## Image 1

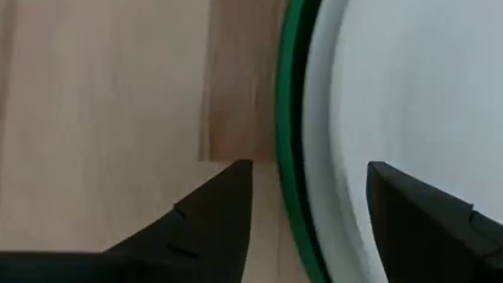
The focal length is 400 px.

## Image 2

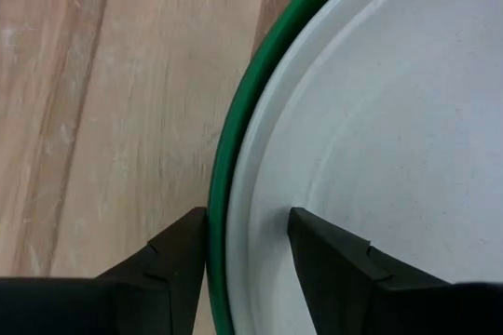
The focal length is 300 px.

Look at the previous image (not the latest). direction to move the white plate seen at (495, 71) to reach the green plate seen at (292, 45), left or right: left
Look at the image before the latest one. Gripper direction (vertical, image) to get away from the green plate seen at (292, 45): down.
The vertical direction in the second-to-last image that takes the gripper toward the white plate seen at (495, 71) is up.
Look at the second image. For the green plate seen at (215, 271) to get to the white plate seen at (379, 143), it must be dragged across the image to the right.
